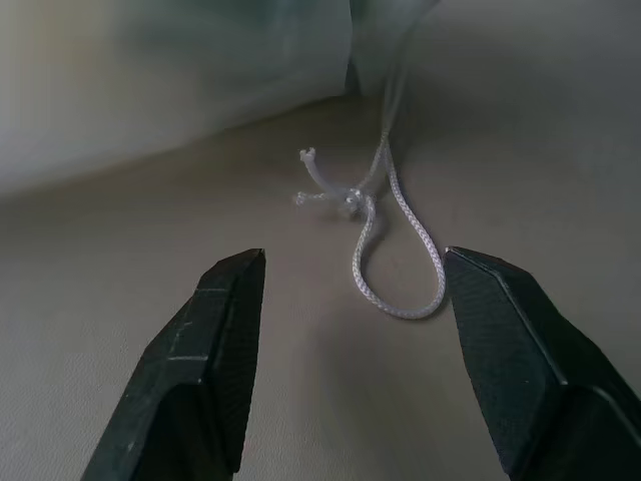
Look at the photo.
The distance between the lens and the spot at (170,161) is 0.150 m.
Between the spot at (152,174) and the spot at (390,119), the one that lies farther from the camera is the spot at (390,119).
From the viewpoint of this photo, the spot at (393,196) is 0.156 m away.
The spot at (114,301) lies at roughly 0.120 m from the camera.
Of the spot at (355,83) and the spot at (71,363), the more distant from the viewpoint is the spot at (355,83).
The spot at (152,174) lies at a distance from the spot at (390,119) of about 0.104 m.
Measured point to point, the spot at (170,161) and the spot at (114,301) are 0.057 m apart.
